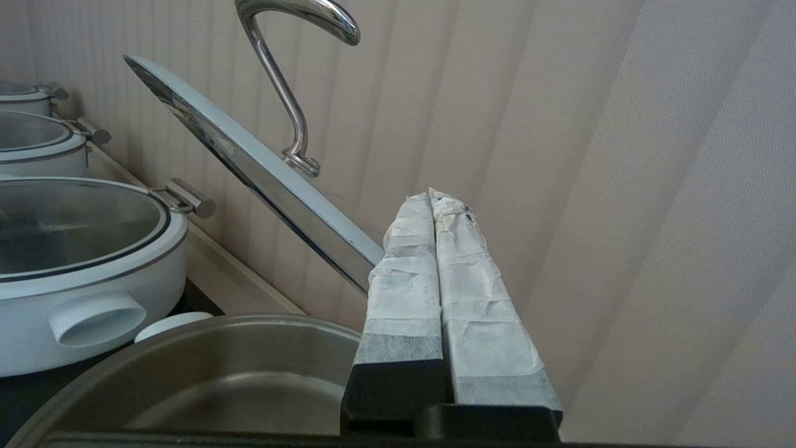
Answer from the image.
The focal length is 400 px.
Measuring in pixels up from the bottom edge of the photo, is the lid at a greater height than the handle?
Yes.
Turned upside down by a half turn, would the image show the handle in its left half?
No.
